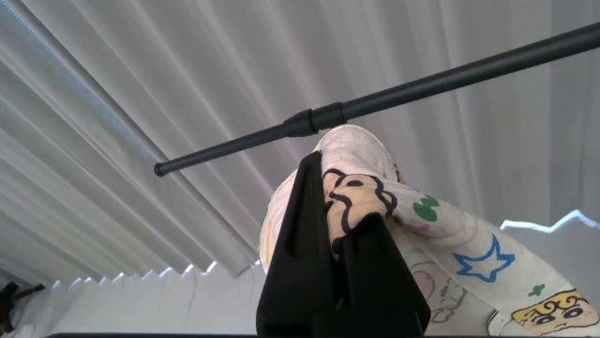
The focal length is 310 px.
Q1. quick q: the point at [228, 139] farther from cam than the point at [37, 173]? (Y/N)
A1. N.

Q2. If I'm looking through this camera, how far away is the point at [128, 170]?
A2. Approximately 1.4 meters.

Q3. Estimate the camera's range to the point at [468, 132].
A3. Approximately 1.0 meters.

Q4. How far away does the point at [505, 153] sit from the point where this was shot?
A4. Approximately 1.1 meters.

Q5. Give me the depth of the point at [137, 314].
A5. Approximately 1.9 meters.

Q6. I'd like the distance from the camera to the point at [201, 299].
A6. Approximately 1.8 meters.

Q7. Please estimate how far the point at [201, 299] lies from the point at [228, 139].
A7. Approximately 1.1 meters.

